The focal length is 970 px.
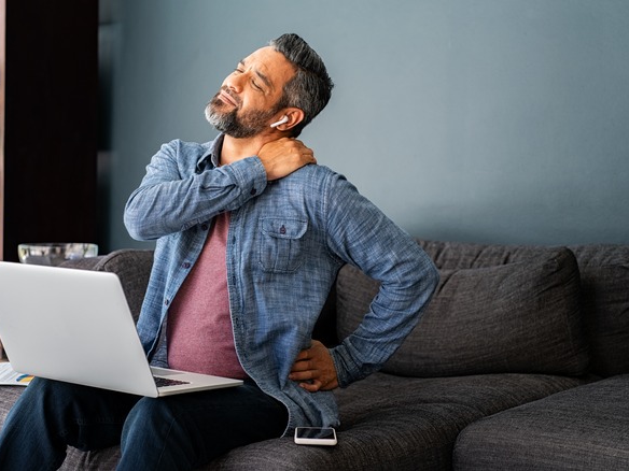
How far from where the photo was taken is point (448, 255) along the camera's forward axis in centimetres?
274

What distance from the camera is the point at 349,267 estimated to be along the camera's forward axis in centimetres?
276

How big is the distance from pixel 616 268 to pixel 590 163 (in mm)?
436

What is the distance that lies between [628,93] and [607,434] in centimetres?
131

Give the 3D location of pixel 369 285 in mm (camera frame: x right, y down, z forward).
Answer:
(152, 137, 2669)

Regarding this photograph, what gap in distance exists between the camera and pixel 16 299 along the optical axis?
1.67 m

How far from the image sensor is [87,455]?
6.06 feet

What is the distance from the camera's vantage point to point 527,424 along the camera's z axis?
1.85 meters

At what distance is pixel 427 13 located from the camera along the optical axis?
307 cm

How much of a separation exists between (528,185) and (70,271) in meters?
1.73

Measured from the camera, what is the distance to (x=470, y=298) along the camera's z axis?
2.49 metres

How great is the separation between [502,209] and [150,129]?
143cm

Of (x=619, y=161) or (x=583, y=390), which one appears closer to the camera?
(x=583, y=390)

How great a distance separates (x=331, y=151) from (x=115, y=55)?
1044 mm

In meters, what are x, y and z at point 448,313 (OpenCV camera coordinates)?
(0.34, 0.20, 2.50)

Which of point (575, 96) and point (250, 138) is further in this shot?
point (575, 96)

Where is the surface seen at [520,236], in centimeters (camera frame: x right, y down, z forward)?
(62, 0, 293)

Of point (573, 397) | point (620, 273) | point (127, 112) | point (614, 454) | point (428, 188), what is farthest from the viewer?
point (127, 112)

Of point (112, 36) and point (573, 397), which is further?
point (112, 36)

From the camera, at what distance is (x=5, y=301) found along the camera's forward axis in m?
1.69

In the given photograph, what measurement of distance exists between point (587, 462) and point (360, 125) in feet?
5.60

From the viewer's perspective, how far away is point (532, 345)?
7.93ft

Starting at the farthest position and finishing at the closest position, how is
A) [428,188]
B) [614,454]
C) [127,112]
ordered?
[127,112]
[428,188]
[614,454]
